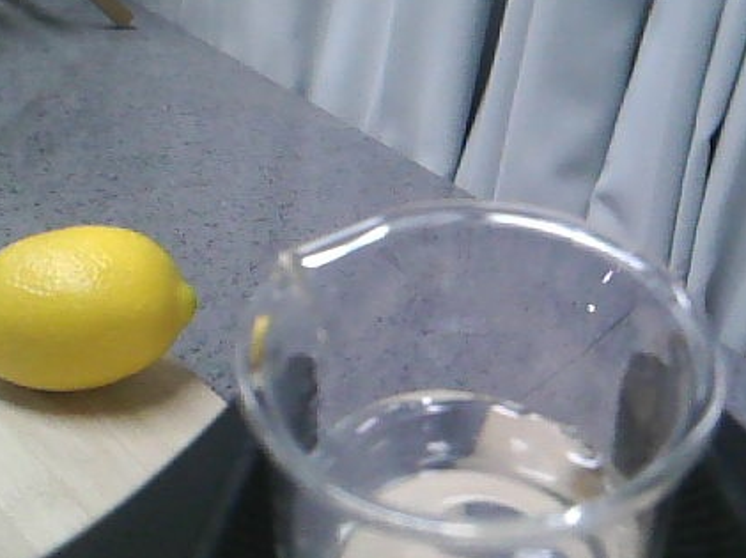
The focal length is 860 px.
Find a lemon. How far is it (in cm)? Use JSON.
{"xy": [71, 309], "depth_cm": 32.9}
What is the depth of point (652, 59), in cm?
58.7
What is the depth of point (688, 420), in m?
0.093
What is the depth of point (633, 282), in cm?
10.1
